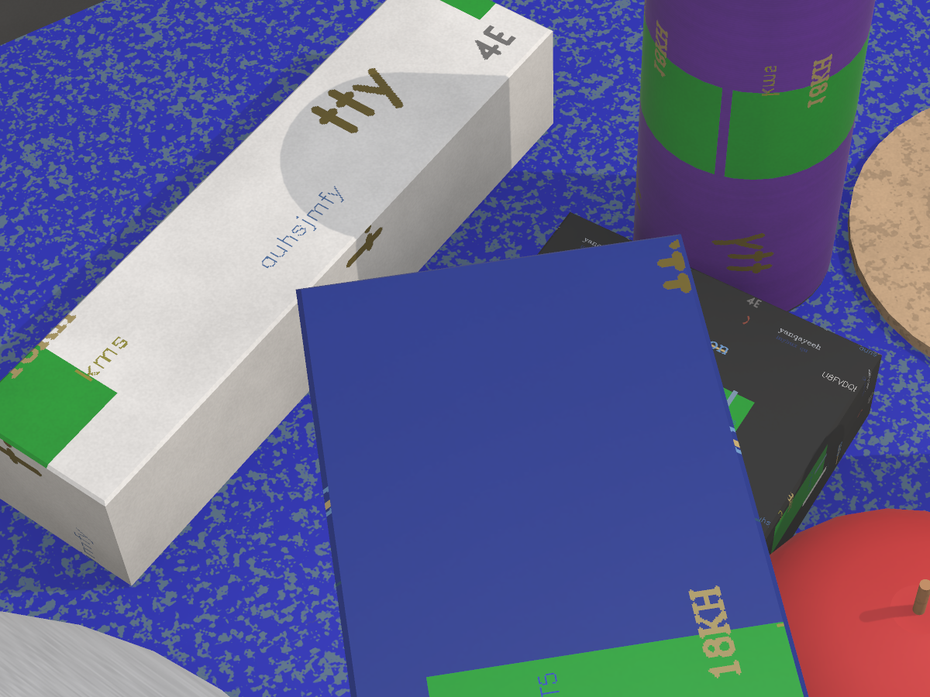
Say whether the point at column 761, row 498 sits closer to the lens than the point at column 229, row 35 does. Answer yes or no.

Yes.

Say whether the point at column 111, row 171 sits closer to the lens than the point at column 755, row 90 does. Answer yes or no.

No.

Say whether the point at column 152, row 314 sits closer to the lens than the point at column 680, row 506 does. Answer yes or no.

No.

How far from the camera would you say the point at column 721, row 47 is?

~47.3 centimetres.

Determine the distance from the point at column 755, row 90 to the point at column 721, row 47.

~1.5 centimetres.

